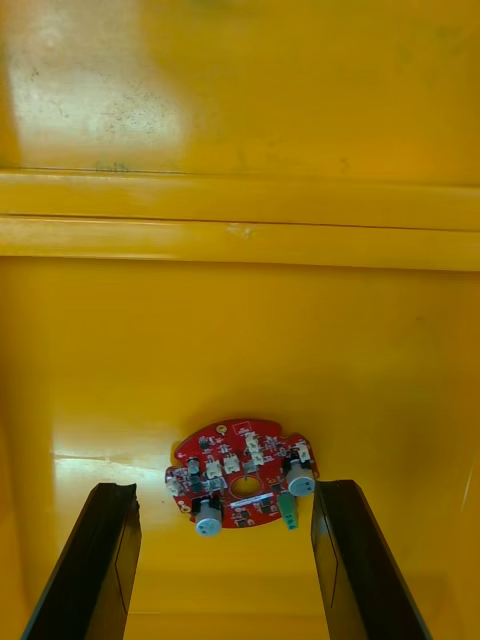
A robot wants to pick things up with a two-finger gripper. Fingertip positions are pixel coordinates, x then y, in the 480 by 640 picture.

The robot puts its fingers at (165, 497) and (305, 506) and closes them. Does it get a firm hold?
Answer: Yes

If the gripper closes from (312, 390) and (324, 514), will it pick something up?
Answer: No

